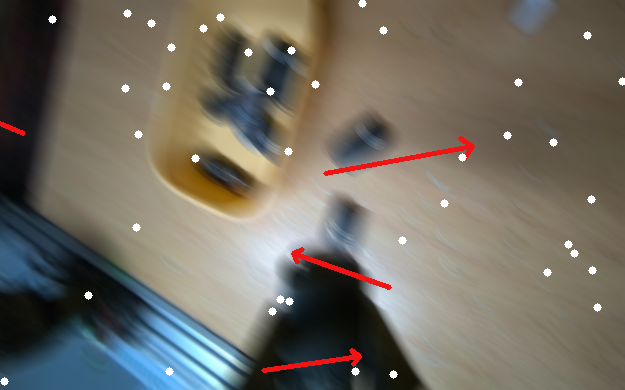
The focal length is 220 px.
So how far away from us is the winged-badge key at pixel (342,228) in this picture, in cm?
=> Approx. 26 centimetres.
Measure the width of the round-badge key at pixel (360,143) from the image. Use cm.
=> Approx. 3 centimetres.
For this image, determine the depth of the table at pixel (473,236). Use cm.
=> Approx. 24 centimetres.
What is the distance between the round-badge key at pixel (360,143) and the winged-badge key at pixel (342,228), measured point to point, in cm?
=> Approx. 9 centimetres.
